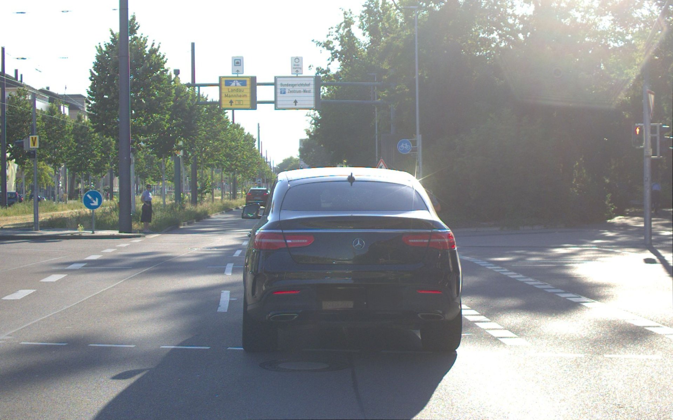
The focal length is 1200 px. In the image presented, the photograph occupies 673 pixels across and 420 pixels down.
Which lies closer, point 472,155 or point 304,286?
point 304,286

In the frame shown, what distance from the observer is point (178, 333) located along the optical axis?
41.7 ft

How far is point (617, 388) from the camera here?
9442 millimetres

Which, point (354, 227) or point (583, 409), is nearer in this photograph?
point (583, 409)

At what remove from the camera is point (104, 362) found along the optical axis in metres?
10.7

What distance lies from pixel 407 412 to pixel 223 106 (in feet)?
223

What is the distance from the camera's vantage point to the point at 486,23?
57449mm

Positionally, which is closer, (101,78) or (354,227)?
(354,227)

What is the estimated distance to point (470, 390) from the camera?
30.6ft

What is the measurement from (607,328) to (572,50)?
121 ft

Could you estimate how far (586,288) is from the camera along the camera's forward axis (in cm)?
1809

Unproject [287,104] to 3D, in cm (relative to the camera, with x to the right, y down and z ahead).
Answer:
(-234, -510, 6082)

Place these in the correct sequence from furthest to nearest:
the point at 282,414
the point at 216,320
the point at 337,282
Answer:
the point at 216,320
the point at 337,282
the point at 282,414

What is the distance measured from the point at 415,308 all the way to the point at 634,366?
83.2 inches

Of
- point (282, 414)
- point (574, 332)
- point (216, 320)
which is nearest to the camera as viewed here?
point (282, 414)

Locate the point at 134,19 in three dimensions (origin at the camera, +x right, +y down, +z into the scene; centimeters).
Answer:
(-666, -616, 3991)

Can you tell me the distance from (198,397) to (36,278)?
37.0 feet

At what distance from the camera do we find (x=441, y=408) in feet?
28.0

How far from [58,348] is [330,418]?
4200 millimetres

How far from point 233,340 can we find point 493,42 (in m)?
50.3

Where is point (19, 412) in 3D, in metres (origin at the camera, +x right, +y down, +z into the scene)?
(-2.17, 1.42, 8.26)

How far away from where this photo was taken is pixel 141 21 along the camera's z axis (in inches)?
1806

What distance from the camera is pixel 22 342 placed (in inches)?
470
